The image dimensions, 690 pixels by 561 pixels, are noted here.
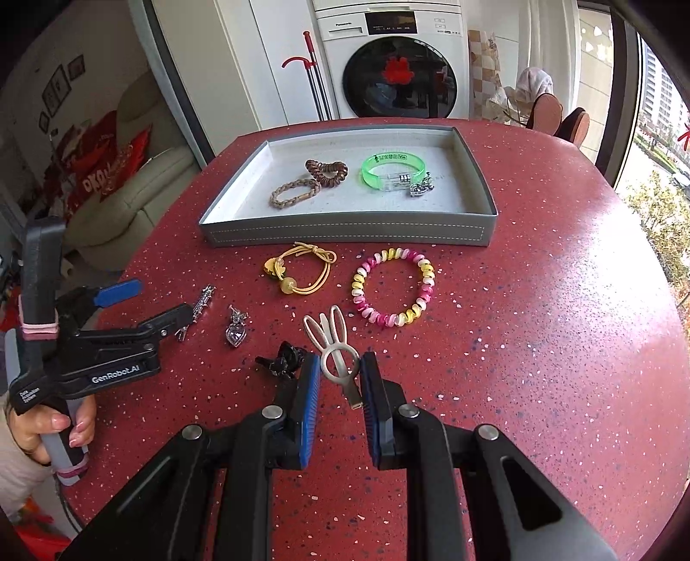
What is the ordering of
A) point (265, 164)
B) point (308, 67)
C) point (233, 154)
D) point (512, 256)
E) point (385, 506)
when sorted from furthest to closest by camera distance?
point (308, 67) → point (233, 154) → point (265, 164) → point (512, 256) → point (385, 506)

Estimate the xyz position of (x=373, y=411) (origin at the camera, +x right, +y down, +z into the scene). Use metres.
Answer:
(0.011, 0.037, 0.077)

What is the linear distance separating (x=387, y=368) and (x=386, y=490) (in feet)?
0.269

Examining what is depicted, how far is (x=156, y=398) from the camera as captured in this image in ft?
0.603

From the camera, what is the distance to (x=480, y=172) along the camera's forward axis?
22.1 cm

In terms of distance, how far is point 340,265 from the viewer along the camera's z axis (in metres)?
0.229

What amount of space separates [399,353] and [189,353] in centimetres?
17.7

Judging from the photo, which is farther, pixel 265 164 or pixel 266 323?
pixel 265 164

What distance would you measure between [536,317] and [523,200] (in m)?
0.160

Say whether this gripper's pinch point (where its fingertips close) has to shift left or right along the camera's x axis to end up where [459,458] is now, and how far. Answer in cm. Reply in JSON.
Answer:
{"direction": "right", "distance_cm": 3.4}

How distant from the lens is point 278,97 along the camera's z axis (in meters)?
0.998

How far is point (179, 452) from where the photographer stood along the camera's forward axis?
0.054 metres

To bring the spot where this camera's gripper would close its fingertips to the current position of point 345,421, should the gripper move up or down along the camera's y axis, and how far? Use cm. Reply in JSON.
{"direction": "down", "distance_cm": 4.4}

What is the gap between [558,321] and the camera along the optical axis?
0.516ft

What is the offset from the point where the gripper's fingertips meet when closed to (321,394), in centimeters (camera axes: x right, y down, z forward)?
(-1.2, 3.0, 3.9)

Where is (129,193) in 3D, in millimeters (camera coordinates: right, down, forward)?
(-806, -389, 734)

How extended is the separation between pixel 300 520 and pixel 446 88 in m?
1.334

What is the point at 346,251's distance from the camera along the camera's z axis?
0.237 m

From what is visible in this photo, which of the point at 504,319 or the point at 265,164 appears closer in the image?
the point at 504,319

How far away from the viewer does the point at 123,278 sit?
0.988 ft

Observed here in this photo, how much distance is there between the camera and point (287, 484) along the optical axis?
135 millimetres

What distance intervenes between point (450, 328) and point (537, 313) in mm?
79

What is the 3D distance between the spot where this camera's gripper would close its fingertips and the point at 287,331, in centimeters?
8.3

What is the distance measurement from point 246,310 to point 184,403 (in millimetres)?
98

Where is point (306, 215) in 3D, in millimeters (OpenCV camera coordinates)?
(-27, -67, 220)

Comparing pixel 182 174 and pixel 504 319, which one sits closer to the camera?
pixel 504 319

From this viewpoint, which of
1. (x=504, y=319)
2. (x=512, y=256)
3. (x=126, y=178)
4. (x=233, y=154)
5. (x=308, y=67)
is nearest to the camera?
(x=504, y=319)
